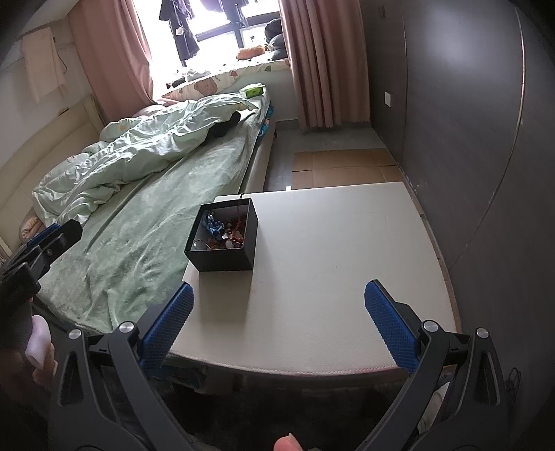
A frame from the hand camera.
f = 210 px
If you measured from the camera, would the jewelry near 225,232 or the surface at 166,69 be closer?
The jewelry near 225,232.
the surface at 249,277 further than 0.1 m from cam
True or false?
True.
Depth ordering question: the surface at 362,349 in front of the surface at 327,158 relative to the camera? True or false?
True.
the depth at the surface at 339,343? Measure in m.
About 0.240 m.
Of the surface at 178,254 and the surface at 192,99, which is a longer way from the camera?
The surface at 192,99.
How far is the surface at 166,69 to the jewelry near 225,232? Measure in m.
About 2.739 m.
What's the straight distance from the surface at 178,254 over to the surface at 327,158? Measure in m.
About 1.218 m.
